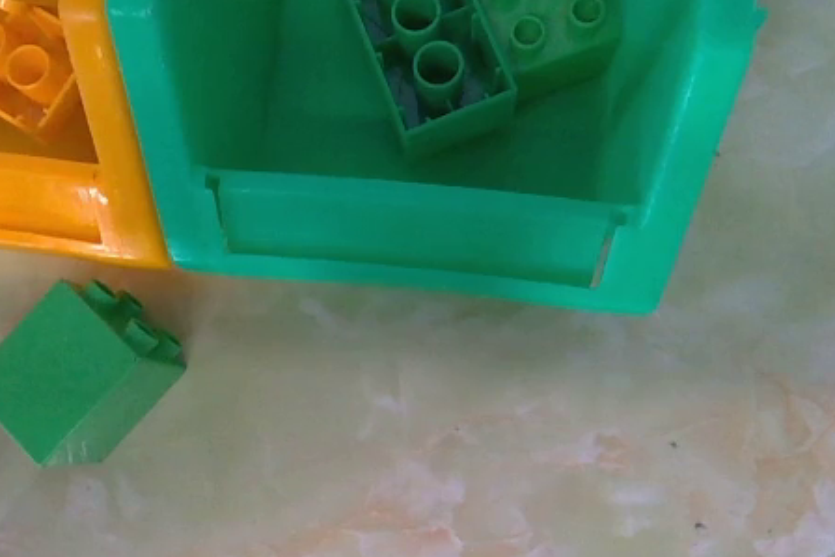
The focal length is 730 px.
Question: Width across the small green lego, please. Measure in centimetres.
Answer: I'd estimate 4.8 cm.

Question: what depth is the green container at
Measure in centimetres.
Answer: Looks like 16.7 cm.

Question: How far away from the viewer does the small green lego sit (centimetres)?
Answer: Around 18.5 cm.

